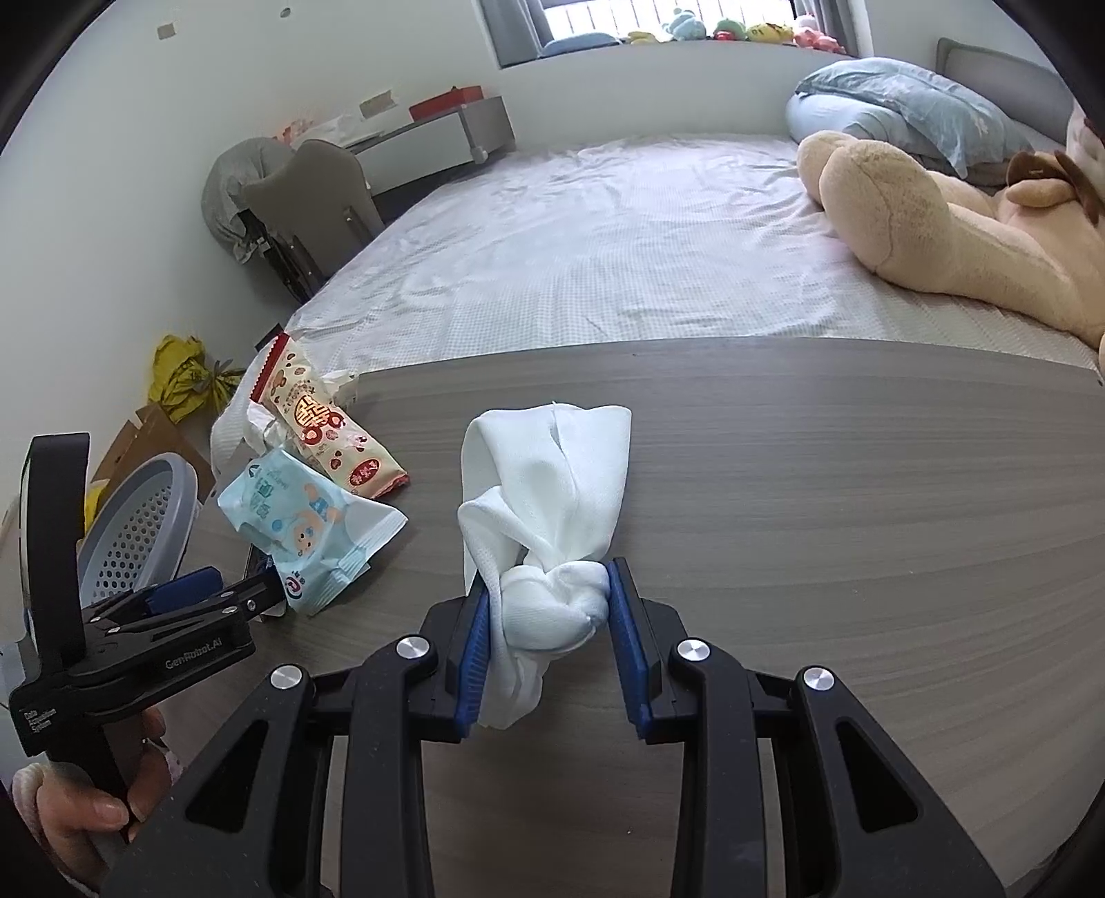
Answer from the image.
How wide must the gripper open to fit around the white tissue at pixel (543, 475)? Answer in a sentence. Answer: To fit around the white tissue at pixel (543, 475), the fingers should spread 3.8 cm.
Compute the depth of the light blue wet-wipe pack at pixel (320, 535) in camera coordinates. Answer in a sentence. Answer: Looking through the camera, the light blue wet-wipe pack at pixel (320, 535) is about 17.4 cm away.
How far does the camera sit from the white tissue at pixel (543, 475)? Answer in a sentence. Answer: In camera coordinates, the white tissue at pixel (543, 475) has a depth of 12.0 cm.
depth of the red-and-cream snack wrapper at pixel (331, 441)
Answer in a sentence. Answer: The red-and-cream snack wrapper at pixel (331, 441) has a depth from the camera of 19.6 cm.
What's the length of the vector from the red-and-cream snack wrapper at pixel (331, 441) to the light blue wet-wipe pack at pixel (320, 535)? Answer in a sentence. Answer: The distance from the red-and-cream snack wrapper at pixel (331, 441) to the light blue wet-wipe pack at pixel (320, 535) is 5.0 cm.
